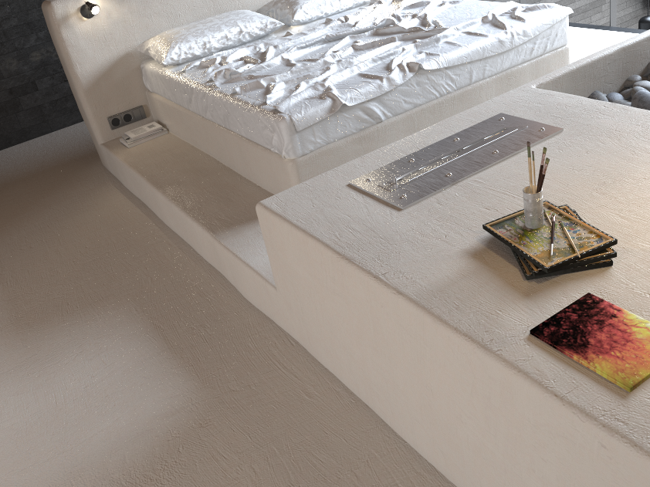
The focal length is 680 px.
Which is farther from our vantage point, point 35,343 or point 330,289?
point 35,343

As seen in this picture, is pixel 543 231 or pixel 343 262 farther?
pixel 343 262

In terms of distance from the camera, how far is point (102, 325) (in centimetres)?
295

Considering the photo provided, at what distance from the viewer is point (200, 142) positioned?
395cm

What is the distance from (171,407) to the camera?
240 centimetres

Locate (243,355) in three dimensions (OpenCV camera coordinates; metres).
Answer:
(-0.30, 0.42, 2.58)

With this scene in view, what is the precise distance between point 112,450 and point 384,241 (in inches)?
45.5

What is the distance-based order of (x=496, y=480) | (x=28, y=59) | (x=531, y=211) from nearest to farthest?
(x=496, y=480)
(x=531, y=211)
(x=28, y=59)

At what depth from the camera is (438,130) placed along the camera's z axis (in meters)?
2.57

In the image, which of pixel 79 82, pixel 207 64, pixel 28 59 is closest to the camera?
pixel 207 64

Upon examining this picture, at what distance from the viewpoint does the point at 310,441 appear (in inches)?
84.0

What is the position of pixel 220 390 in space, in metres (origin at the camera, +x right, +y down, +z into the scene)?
(-0.37, 0.52, 2.43)

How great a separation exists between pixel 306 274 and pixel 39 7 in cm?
427

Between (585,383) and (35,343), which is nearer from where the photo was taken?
(585,383)

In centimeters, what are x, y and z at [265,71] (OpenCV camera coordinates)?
(-31, -91, 360)

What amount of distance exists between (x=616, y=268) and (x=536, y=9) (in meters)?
2.43

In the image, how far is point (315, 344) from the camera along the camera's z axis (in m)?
2.41

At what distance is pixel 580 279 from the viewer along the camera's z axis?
1611 mm

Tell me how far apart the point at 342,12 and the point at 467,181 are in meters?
2.75

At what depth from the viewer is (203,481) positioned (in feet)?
6.83

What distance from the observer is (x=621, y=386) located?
129cm

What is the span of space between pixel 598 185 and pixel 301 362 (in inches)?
46.2

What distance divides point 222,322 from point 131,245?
1.02 metres
